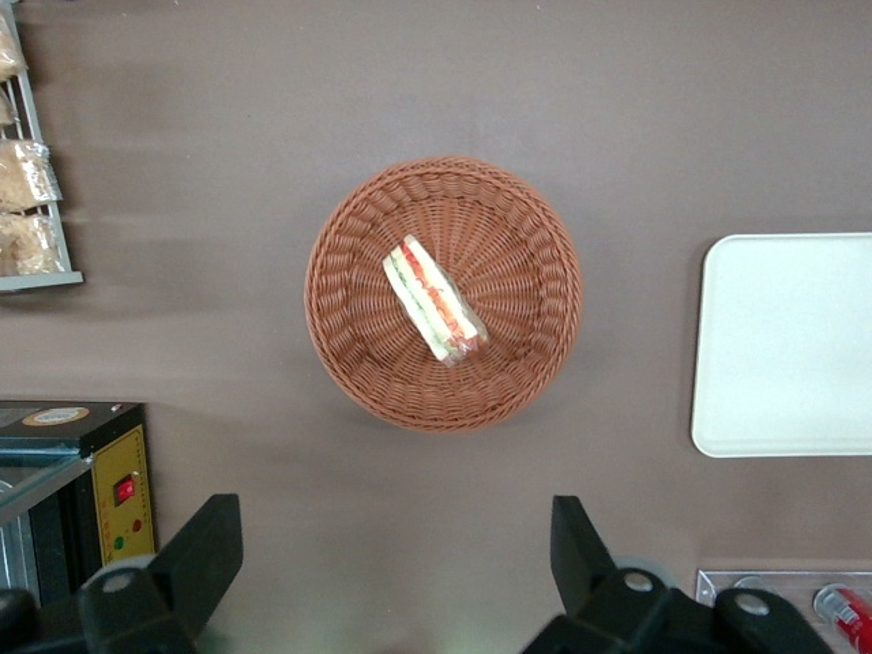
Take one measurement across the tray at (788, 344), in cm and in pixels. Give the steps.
True size ≈ 26.4 cm
Edges: (781, 235), (781, 455)
Apparent size = 455 - 235 = 220 px
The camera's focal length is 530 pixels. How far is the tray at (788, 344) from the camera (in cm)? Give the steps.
Distance from the camera = focal length * true size / apparent size = 530 * 26.4 / 220 = 63.6 cm
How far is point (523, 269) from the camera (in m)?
0.595
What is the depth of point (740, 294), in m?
0.606
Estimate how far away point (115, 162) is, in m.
0.589
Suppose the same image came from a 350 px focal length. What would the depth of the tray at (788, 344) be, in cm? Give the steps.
Distance from the camera = focal length * true size / apparent size = 350 * 26.4 / 220 = 42.0 cm
